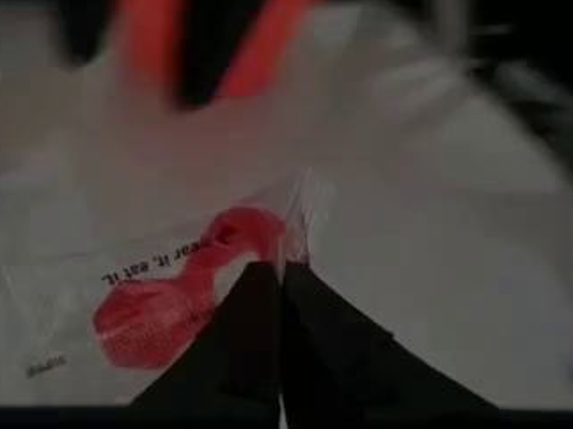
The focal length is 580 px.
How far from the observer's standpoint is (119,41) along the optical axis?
386 mm

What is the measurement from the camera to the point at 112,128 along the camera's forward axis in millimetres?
328

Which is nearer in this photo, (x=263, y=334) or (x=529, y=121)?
(x=263, y=334)

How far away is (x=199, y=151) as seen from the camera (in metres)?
0.338

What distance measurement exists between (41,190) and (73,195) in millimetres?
16

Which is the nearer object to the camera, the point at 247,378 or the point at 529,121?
the point at 247,378

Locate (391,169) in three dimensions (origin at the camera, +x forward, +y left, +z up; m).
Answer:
(0.379, -0.067, 0.030)

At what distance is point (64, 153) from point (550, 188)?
32.6 centimetres

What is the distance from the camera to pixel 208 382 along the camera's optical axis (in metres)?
0.063

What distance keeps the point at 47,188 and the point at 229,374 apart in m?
0.251

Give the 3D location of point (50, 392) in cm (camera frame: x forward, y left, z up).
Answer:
(21.9, 9.3, -7.0)

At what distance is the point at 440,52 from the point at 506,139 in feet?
0.374

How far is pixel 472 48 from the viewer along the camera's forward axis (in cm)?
52.6

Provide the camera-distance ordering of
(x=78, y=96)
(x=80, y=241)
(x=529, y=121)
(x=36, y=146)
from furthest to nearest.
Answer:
(x=529, y=121)
(x=78, y=96)
(x=36, y=146)
(x=80, y=241)

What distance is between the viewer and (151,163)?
1.047ft

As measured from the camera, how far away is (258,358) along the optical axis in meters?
0.069

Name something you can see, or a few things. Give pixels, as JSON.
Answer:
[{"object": "red sweet", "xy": [176, 295]}]

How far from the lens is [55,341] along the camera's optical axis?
233mm
